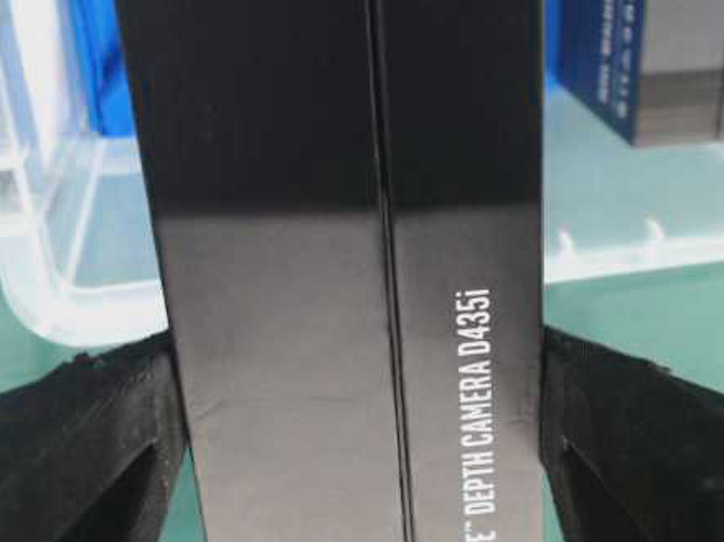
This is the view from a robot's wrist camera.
what depth is the case at (22, 251) at
[A] 24 in
[B] 12 in
[C] 49 in
[B] 12 in
Need depth of the spot at pixel (586, 61) from the camera.
[A] 2 in
[B] 8 in
[C] 16 in
[D] 4 in
[C] 16 in
Which is nearer to us in this shot, the spot at pixel (89, 257) or the spot at pixel (60, 384)?
[A] the spot at pixel (89, 257)
[B] the spot at pixel (60, 384)
[B] the spot at pixel (60, 384)
Distance of the spot at pixel (338, 424) from the lens?
[A] 6 in
[B] 2 in
[C] 3 in
[D] 4 in
[A] 6 in
What's the camera depth reading for the spot at pixel (281, 483)?
[A] 6 in
[B] 12 in
[A] 6 in
whether the spot at pixel (42, 333) is farther from the viewer than the spot at pixel (305, 205)
[A] Yes
[B] No
[A] Yes
Say how far the case at (22, 251) is from the spot at pixel (42, 333).
1 in.
